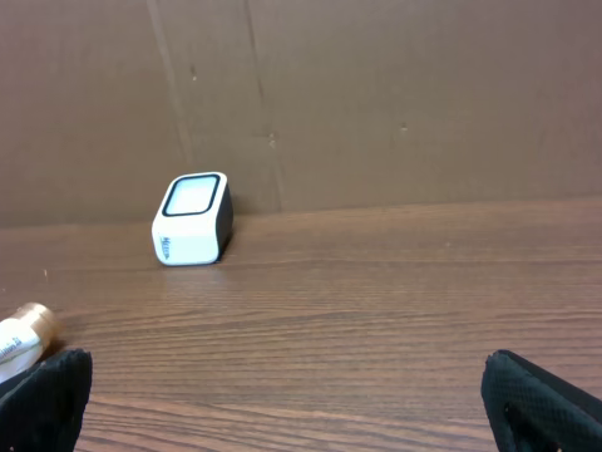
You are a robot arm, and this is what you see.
Query: The tube is to the right of the end effector, true?
A) No B) Yes
Result: A)
Query: What is the projected distance from the fingertips to the tube along the approach direction?
A) 365 mm B) 632 mm C) 121 mm D) 210 mm
Result: D)
